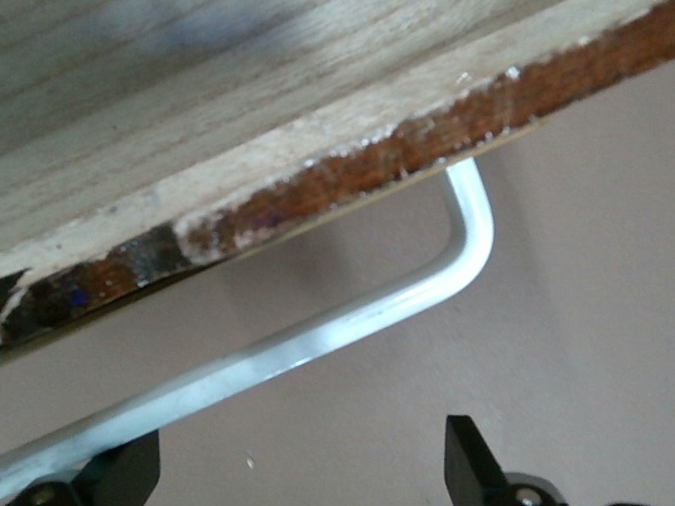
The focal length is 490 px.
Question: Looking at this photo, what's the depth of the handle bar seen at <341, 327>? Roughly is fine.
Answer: about 13 centimetres

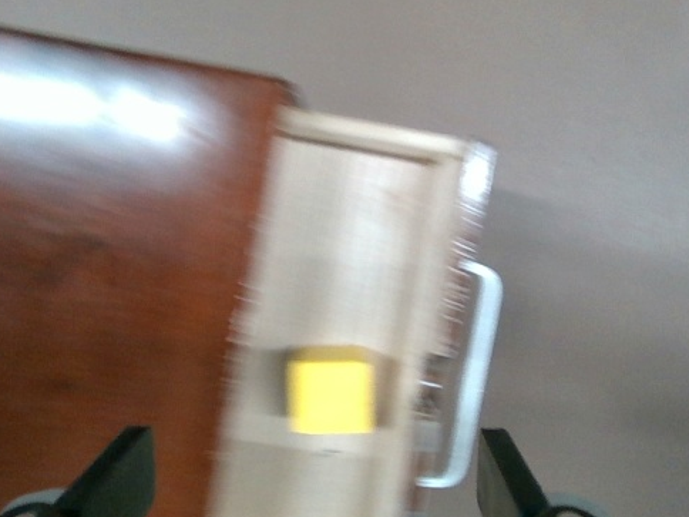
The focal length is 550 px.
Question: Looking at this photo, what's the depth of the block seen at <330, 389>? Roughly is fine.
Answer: about 38 centimetres

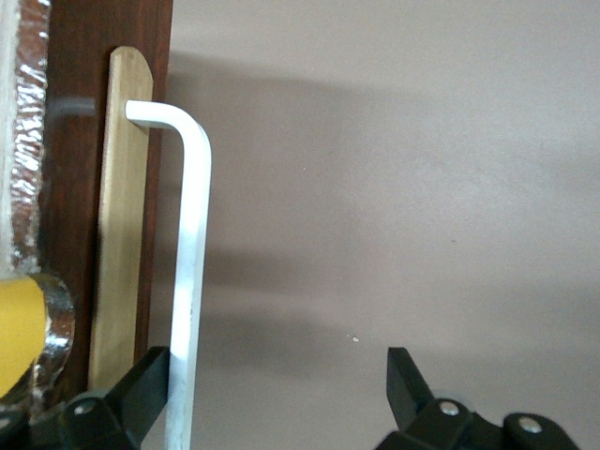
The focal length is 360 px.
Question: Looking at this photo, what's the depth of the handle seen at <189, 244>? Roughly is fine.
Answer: about 13 centimetres

